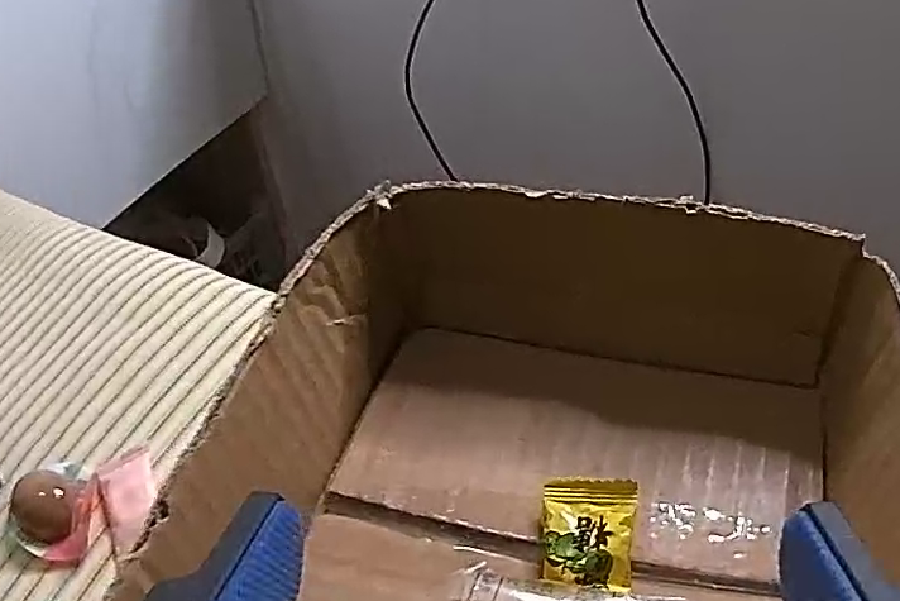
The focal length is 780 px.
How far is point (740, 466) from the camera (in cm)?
23.4
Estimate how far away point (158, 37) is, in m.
0.558
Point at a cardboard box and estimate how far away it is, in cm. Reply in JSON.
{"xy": [455, 348], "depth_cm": 27.7}
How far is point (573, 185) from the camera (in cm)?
59.2
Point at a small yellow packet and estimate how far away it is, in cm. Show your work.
Position in the image: (589, 514)
Edges: (540, 528), (632, 535)
Span in the image = sqrt((632 - 540)^2 + (535 - 528)^2) = 92 px
Physical span: about 2.6 cm
Depth = focal length * physical span / span in the image = 780 * 2.6 / 92 = 22.0 cm
